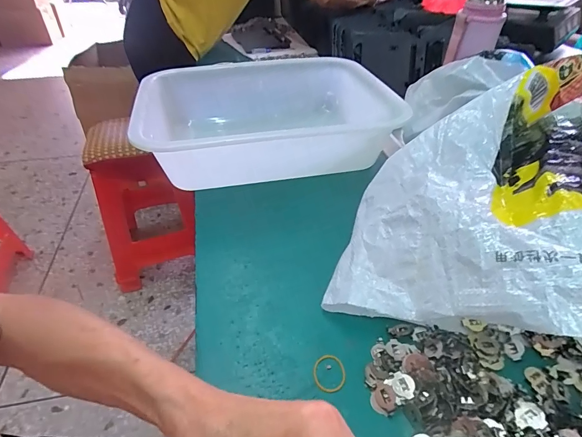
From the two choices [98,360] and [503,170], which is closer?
[98,360]

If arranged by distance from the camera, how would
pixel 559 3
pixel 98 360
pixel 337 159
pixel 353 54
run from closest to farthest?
pixel 98 360
pixel 337 159
pixel 353 54
pixel 559 3

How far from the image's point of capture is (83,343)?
25.2cm

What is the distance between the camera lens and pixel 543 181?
0.970ft

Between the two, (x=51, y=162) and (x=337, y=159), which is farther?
(x=51, y=162)

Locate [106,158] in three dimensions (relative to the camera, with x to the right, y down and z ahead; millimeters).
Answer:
(-567, -184, 1081)

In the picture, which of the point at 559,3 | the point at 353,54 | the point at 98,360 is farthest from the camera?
the point at 559,3

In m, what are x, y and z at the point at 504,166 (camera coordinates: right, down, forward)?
(0.206, -0.050, 0.345)

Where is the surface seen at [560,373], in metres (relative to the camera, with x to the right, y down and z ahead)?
(0.220, 0.127, 0.293)

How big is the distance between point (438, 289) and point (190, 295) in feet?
3.90

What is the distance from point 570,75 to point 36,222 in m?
2.00

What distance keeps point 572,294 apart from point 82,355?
332 mm

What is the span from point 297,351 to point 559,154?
0.936 ft

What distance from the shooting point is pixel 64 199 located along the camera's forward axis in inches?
71.88

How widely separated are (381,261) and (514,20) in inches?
39.65

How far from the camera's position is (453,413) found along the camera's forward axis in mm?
256

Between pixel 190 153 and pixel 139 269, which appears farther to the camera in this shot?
pixel 139 269

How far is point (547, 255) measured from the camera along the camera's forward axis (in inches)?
9.62

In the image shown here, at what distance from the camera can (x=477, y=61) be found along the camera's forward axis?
44.9cm

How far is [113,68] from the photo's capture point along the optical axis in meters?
1.42

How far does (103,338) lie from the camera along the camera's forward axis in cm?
25.6

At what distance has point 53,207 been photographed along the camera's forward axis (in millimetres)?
1786

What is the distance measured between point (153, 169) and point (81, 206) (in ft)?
3.02
